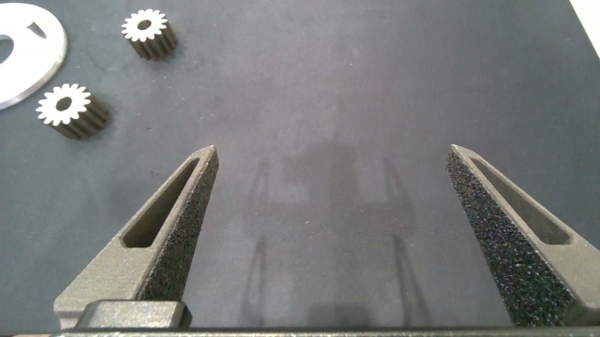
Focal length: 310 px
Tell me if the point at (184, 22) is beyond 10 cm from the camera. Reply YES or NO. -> YES
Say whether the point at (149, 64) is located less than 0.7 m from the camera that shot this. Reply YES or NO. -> YES
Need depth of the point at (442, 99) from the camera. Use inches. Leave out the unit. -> 10.7
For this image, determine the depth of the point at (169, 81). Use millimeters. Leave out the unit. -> 290
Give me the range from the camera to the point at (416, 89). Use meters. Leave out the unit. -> 0.277
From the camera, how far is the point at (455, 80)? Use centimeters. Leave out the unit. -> 27.9
